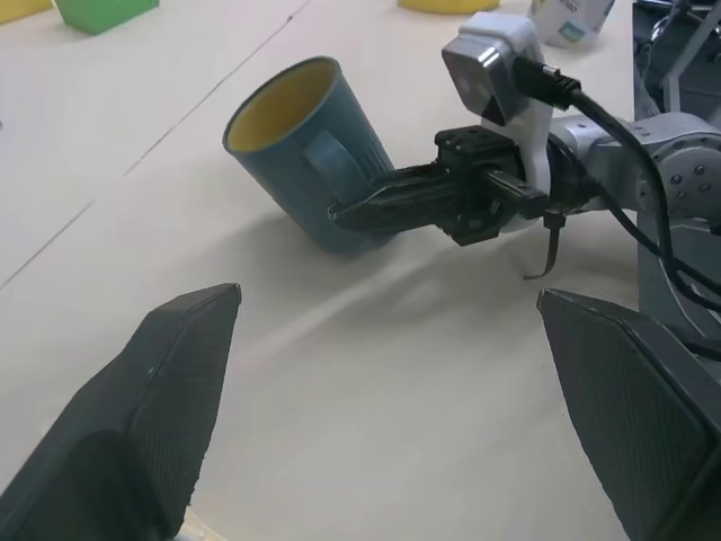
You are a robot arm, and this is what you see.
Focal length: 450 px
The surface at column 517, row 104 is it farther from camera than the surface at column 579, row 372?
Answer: yes
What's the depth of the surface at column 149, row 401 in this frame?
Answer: Around 6.1 cm.
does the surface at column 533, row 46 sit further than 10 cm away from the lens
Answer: yes
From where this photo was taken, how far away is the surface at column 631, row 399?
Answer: Estimated at 6.9 cm.
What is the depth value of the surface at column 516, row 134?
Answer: Estimated at 24.8 cm.
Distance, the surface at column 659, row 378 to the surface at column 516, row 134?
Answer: They're about 21.1 cm apart.
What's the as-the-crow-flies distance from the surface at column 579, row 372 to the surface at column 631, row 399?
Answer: They're about 1.6 cm apart.
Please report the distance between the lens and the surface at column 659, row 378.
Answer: 6.4 cm, roughly.
